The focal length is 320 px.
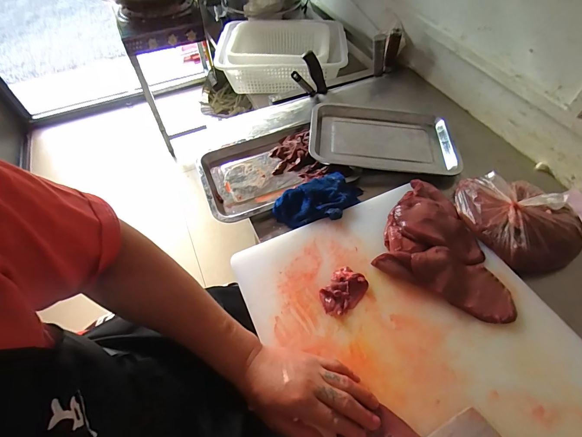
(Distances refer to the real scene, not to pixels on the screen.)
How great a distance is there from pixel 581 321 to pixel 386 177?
1.215ft

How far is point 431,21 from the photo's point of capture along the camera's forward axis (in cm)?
80.1

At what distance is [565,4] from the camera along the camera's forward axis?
53.4 centimetres

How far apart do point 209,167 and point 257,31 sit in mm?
574

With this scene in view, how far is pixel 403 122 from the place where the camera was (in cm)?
74.1

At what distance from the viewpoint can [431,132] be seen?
2.390ft

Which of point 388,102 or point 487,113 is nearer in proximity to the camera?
point 487,113

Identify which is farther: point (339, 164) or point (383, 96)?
point (383, 96)

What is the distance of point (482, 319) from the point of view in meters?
0.451

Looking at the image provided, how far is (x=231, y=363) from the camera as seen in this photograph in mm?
384

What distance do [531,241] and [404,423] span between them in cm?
33.6

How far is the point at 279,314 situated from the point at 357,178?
12.31 inches

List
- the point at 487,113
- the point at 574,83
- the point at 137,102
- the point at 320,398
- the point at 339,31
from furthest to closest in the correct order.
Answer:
1. the point at 137,102
2. the point at 339,31
3. the point at 487,113
4. the point at 574,83
5. the point at 320,398

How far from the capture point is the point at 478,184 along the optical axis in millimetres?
570

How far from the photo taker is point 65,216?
27.4cm

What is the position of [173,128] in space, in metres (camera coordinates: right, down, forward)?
(-0.879, -0.669, 2.382)

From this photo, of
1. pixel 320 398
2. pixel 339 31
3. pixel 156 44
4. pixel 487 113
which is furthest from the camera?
pixel 156 44

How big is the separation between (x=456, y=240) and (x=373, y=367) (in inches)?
9.59

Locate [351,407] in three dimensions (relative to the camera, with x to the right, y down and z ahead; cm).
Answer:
(6.9, 21.5, 36.3)

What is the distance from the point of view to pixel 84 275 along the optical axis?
29.0 centimetres

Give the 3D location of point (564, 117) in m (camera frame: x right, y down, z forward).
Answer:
(0.498, -0.183, 0.579)

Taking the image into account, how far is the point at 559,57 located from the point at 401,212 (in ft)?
1.337

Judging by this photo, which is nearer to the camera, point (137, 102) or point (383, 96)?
point (383, 96)
